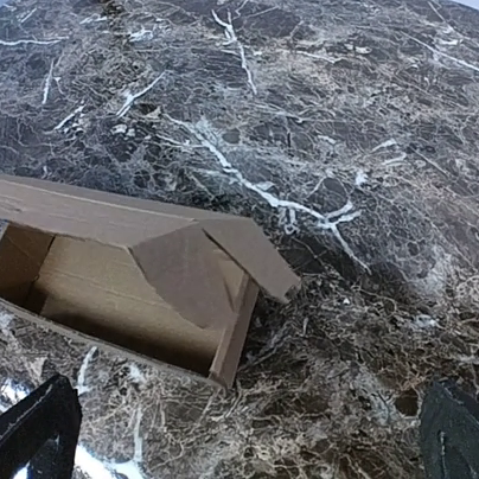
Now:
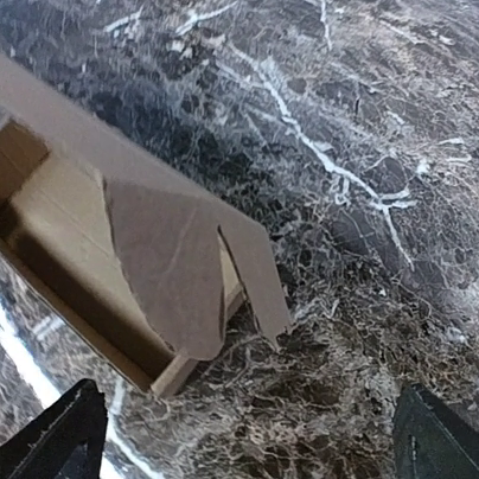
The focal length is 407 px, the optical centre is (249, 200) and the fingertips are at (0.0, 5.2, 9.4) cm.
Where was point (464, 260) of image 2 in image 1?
[418, 251]
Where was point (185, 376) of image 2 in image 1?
[186, 415]
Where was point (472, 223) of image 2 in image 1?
[419, 215]
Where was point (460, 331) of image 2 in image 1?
[429, 316]
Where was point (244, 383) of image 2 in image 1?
[241, 410]
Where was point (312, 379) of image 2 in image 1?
[300, 393]
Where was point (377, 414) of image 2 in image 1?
[368, 409]
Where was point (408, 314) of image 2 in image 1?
[375, 314]
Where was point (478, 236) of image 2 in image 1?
[427, 225]
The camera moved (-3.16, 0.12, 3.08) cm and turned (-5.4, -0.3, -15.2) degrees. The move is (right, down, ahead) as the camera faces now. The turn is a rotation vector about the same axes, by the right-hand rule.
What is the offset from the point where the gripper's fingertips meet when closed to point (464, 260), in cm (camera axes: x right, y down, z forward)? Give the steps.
Same point in image 1: (418, 251)
Lens distortion: too large to triangulate
Depth ≈ 24.2 cm
Right of the camera ≈ 14.2 cm
Down from the camera ≈ 4.0 cm
From the fingertips = (right, down, depth) - fingertips = (14.2, 4.0, 24.2) - (0.0, 5.2, 9.4) = (14.2, -1.2, 14.8) cm
Would closing now pinch that exact spot? no
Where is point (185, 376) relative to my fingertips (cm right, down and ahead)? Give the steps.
Same point in image 1: (186, 415)
Lens distortion: too large to triangulate
Depth ≈ 19.2 cm
Right of the camera ≈ -3.3 cm
Down from the camera ≈ 8.9 cm
From the fingertips = (right, down, depth) - fingertips = (-3.3, 8.9, 19.2) - (0.0, 5.2, 9.4) = (-3.3, 3.7, 9.8) cm
Would closing now pinch that exact spot? no
